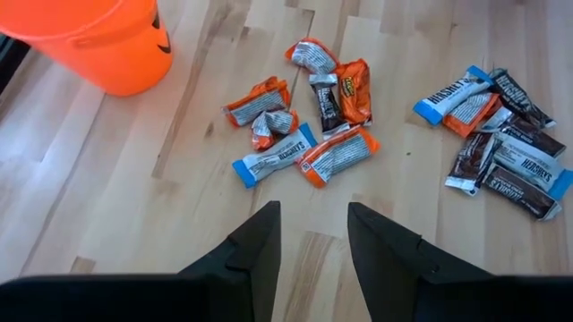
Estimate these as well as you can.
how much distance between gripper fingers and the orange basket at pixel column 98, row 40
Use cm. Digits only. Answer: 26.4
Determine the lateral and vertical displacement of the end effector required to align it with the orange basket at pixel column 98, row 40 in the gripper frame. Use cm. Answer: 18.0 to the left; 7.1 up
